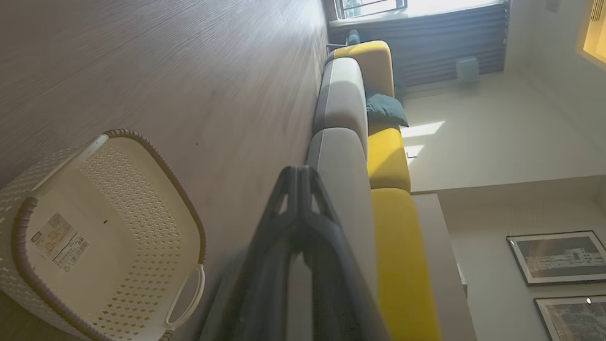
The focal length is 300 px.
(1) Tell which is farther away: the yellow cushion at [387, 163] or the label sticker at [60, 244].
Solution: yellow cushion
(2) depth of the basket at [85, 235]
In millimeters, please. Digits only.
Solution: 478
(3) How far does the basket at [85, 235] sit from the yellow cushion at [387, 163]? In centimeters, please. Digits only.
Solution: 206
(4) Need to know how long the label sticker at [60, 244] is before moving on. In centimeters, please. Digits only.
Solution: 8
